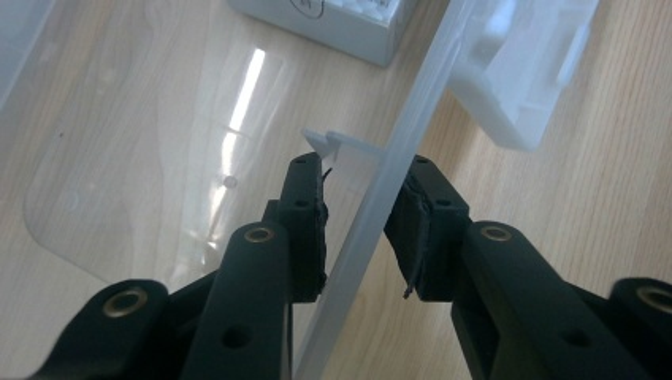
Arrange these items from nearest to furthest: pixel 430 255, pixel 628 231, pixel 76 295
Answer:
pixel 430 255 → pixel 628 231 → pixel 76 295

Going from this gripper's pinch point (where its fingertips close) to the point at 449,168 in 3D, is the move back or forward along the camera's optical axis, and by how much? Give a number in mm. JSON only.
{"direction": "forward", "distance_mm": 51}

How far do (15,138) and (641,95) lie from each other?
0.32 m

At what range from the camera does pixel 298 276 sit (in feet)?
0.27

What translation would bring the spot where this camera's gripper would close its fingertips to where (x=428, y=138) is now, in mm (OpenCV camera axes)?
(39, -20, 53)

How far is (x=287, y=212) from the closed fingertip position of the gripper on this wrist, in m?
0.04

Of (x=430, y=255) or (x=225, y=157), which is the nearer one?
(x=430, y=255)

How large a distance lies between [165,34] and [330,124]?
10.4 cm

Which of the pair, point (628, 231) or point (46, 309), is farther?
point (46, 309)

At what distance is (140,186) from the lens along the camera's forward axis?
176mm

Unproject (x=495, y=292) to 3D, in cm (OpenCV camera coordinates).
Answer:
(2.8, 1.8, 6.0)

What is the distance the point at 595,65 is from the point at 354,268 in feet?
0.51

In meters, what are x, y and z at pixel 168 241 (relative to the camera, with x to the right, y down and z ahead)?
(-0.084, 0.026, 0.171)

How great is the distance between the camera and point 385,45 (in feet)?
0.51

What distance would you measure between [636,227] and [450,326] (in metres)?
0.09

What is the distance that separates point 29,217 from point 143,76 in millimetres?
97

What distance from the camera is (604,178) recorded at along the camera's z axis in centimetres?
15.0

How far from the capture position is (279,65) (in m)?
0.17

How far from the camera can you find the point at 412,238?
85 millimetres

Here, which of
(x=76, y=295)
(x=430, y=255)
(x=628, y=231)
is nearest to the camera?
(x=430, y=255)

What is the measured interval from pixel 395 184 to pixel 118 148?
0.537 feet

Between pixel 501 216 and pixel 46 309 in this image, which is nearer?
pixel 501 216

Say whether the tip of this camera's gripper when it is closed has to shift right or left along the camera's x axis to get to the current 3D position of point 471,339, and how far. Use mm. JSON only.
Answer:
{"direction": "right", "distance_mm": 23}

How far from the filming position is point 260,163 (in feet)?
0.56

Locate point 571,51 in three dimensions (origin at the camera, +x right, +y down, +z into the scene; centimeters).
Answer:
(7.4, -4.4, 10.7)

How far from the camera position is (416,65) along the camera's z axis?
165 mm

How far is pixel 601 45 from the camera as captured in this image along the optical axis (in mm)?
156
